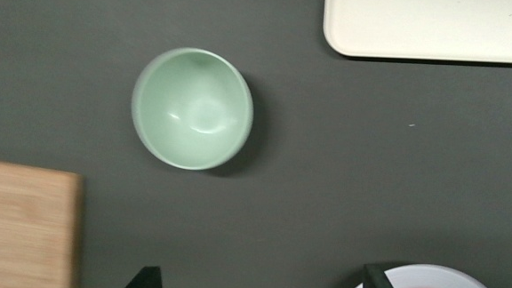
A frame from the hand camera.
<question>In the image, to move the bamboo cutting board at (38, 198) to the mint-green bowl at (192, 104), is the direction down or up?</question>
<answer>up</answer>
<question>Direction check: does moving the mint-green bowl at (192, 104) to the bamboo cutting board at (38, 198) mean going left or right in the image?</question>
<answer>left</answer>
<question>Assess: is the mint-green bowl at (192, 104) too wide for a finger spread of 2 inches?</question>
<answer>yes</answer>
